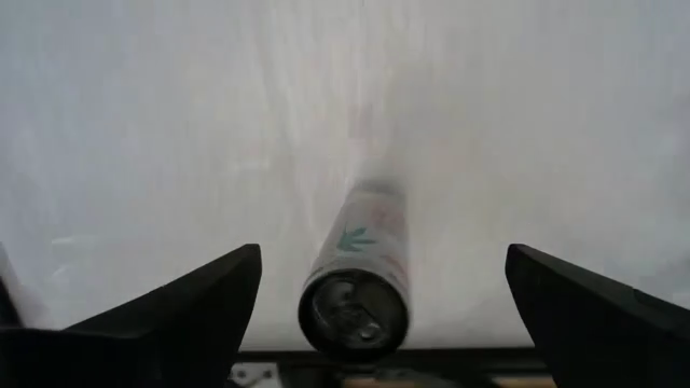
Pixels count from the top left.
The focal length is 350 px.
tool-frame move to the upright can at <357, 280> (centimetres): 1 to the left, 3 down and 4 forward
